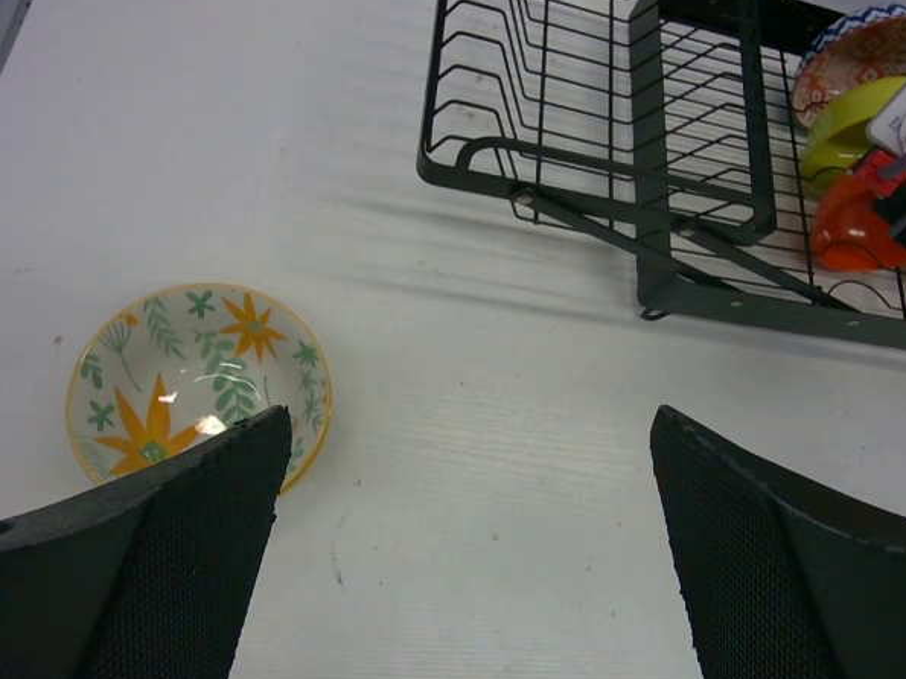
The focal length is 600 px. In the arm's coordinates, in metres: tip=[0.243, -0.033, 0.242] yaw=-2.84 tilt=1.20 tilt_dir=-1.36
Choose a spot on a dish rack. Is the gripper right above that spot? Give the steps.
Dish rack: at (617, 108)
Where the gripper would land: (386, 516)
Gap right in the image ≈ 0.169 m
Gap up in the image ≈ 0.333 m
Image right, in the arm's axes = (cos(yaw), sin(yaw)) = (cos(-2.84), sin(-2.84)) = (-0.955, -0.297)
Image up, in the arm's axes = (-sin(yaw), cos(yaw)) = (0.297, -0.955)
Move = gap right × image right + gap up × image up = 0.169 × (-0.955, -0.297) + 0.333 × (0.297, -0.955) = (-0.062, -0.368) m
Goal = tip + move = (0.243, -0.033) + (-0.062, -0.368) = (0.181, -0.401) m
Distance to move = √((-0.062)² + (-0.368)²) = 0.373 m
Lined up (within 0.02 m)? 0.373 ≥ 0.02, so no
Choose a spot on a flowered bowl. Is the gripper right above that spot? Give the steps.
Flowered bowl: at (194, 360)
Where the gripper would land: (386, 516)
Gap right in the image ≈ -0.115 m
Gap up in the image ≈ 0.081 m
Image right, in the arm's axes = (cos(yaw), sin(yaw)) = (cos(-2.84), sin(-2.84)) = (-0.955, -0.297)
Image up, in the arm's axes = (-sin(yaw), cos(yaw)) = (0.297, -0.955)
Move = gap right × image right + gap up × image up = -0.115 × (-0.955, -0.297) + 0.081 × (0.297, -0.955) = (0.134, -0.043) m
Goal = tip + move = (0.243, -0.033) + (0.134, -0.043) = (0.377, -0.076) m
Distance to move = √(0.134² + (-0.043)²) = 0.141 m
Lined up (within 0.02 m)? 0.141 ≥ 0.02, so no
